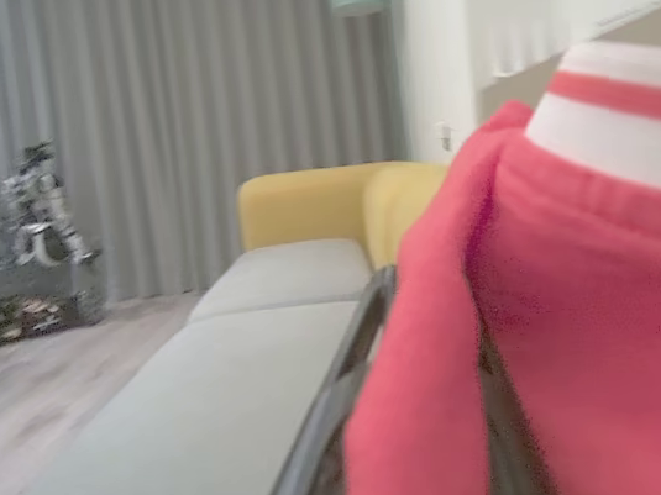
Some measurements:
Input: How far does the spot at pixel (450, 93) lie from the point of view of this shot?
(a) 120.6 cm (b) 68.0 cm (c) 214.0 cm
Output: c
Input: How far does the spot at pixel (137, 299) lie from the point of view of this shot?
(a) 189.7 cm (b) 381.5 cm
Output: b
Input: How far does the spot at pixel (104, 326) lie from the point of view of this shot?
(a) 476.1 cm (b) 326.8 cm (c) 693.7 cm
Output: b
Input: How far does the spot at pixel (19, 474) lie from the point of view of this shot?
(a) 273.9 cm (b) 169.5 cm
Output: b
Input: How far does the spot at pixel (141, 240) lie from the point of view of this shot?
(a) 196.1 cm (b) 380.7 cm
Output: b
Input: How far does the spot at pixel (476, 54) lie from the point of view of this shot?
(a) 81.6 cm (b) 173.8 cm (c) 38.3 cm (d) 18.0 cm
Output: b
